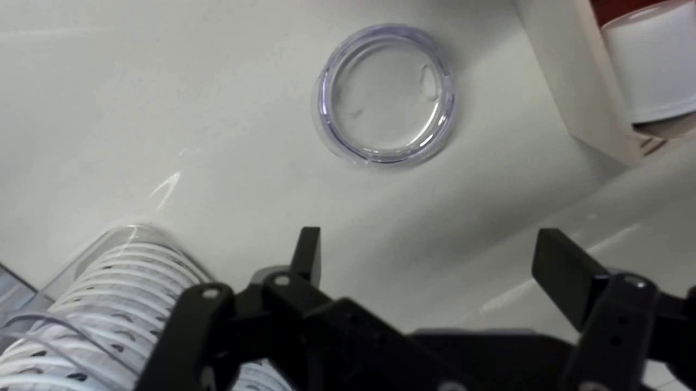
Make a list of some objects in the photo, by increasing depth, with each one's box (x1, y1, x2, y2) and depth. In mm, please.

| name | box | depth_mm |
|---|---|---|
| white tape roll | [602, 0, 696, 123] | 178 |
| white cardboard box | [515, 0, 696, 166] | 181 |
| clear plastic petri dish | [313, 24, 456, 165] | 231 |

